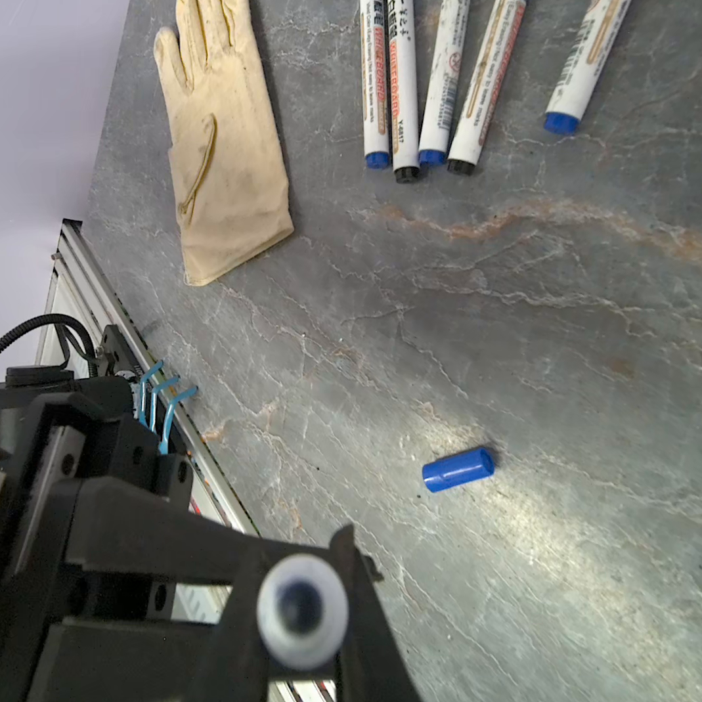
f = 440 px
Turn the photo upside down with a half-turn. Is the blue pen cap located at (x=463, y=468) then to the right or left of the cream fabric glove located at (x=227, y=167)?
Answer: left
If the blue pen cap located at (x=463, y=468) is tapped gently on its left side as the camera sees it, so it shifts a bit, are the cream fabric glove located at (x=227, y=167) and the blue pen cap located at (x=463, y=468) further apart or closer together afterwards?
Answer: further apart
